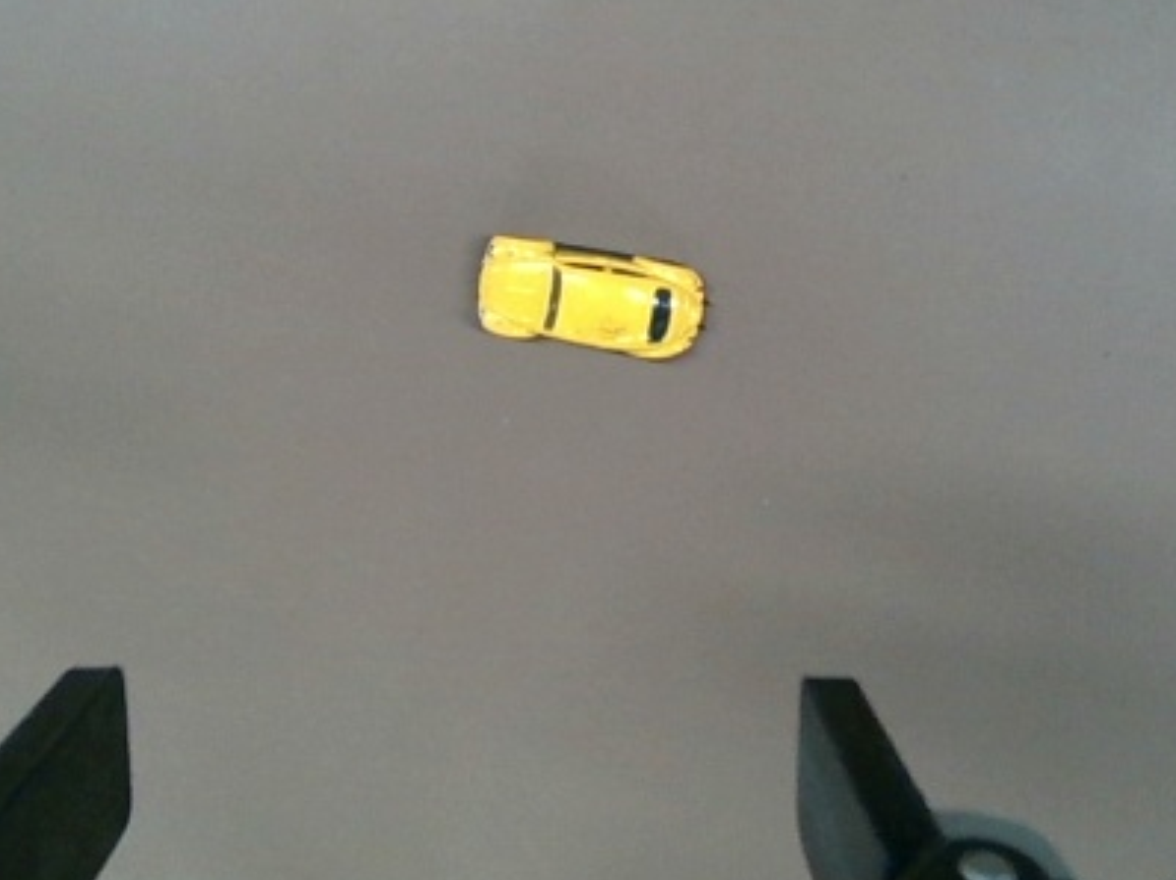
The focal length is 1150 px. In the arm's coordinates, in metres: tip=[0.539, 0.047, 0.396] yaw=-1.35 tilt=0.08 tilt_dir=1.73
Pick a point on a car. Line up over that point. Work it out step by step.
Car: at (589, 296)
Where the gripper would land: (581, 327)
Gap right in the picture ~ 0.003 m
Gap up in the picture ~ 0.014 m
Picture right, in the arm's axes = (cos(yaw), sin(yaw)) = (cos(-1.35), sin(-1.35)) = (0.219, -0.976)
Picture up, in the arm's axes = (-sin(yaw), cos(yaw)) = (0.976, 0.219)
Move = gap right * picture right + gap up * picture up = 0.003 * (0.219, -0.976) + 0.014 * (0.976, 0.219) = (0.014, 0.000) m
Goal = tip + move = (0.539, 0.047) + (0.014, 0.000) = (0.553, 0.047) m
Length of the move = sqrt(0.014**2 + 0.000**2) = 0.014 m
Lined up before the move (within 0.02 m)? 0.014 < 0.02, so yes
